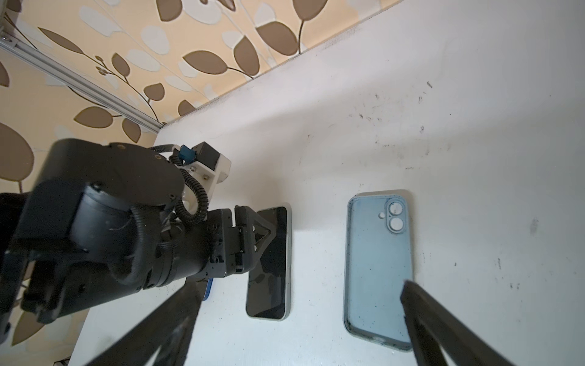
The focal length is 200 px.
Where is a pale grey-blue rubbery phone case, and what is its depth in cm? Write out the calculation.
Position in the image: (378, 257)
Opposite edges: (345, 271), (412, 272)
Apparent span = √((412 - 345)² + (272 - 271)²) = 67 px
True span ≈ 7.3 cm
Distance from the camera = focal length × true span / apparent span = 200 × 7.3 / 67 = 21.8 cm
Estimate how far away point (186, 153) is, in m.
0.242
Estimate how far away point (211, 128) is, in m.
0.592
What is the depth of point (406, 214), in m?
0.240
